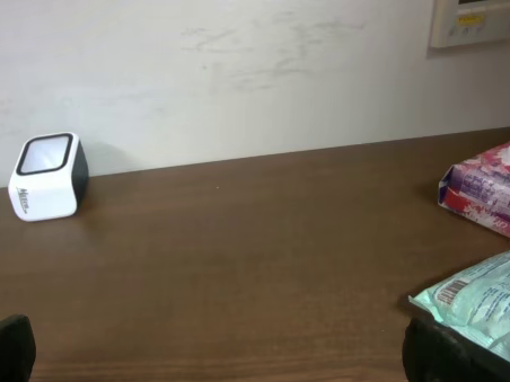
Give me the fingertip distance to the barcode at <454, 287>. Use a full sentence.
Distance from the claw tips to the barcode at <454, 287> is estimated at 25.8 centimetres.
Would a 20 centimetres advance of the TCP along its approach vector fall short of the teal packet at <493, 300>?
no
To center the gripper on the teal packet at <493, 300>, go left or right? Use a full sentence.
To center on the teal packet at <493, 300>, the arm must translate right.
